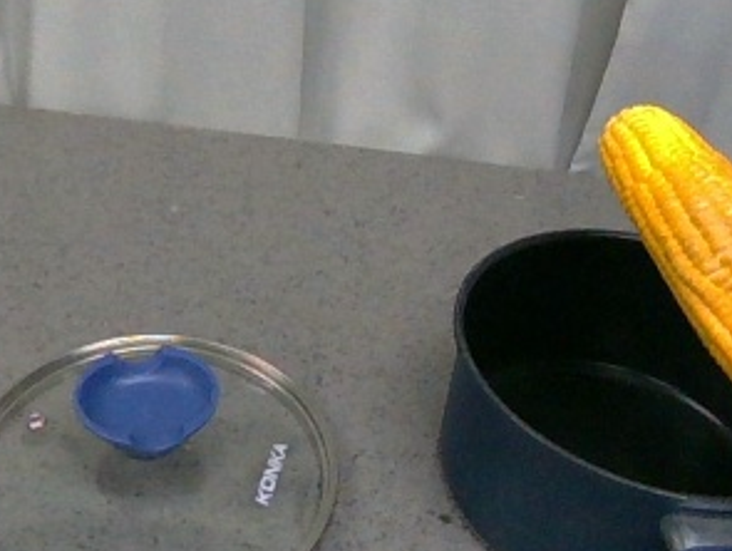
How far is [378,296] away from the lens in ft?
1.913

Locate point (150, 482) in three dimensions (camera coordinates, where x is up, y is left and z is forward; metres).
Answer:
(-0.094, 0.098, 0.448)

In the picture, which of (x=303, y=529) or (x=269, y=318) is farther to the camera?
(x=269, y=318)

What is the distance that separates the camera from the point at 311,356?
53.4cm

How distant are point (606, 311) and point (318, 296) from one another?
161 mm

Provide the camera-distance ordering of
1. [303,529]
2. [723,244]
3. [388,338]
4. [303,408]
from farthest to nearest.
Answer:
1. [388,338]
2. [303,408]
3. [303,529]
4. [723,244]

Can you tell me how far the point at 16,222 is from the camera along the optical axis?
0.606m

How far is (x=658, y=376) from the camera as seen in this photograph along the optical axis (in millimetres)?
526

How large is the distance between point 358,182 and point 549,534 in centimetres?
33.5

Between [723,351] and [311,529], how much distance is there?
0.608ft

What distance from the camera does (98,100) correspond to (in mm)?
719

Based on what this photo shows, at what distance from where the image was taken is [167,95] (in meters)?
0.709

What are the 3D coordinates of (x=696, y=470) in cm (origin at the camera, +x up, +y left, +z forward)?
(-9.2, -15.6, 48.9)

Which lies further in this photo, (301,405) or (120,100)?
(120,100)

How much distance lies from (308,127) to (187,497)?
354mm

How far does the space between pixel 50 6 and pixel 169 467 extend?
38.1 centimetres

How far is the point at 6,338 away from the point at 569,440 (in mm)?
296

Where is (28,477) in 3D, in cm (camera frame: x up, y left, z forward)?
(-9.2, 15.3, 44.1)

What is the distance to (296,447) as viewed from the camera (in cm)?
47.6

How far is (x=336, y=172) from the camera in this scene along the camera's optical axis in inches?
27.17

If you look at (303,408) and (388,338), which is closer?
(303,408)

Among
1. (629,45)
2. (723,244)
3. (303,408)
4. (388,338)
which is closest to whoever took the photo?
(723,244)

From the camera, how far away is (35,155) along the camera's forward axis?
26.35 inches
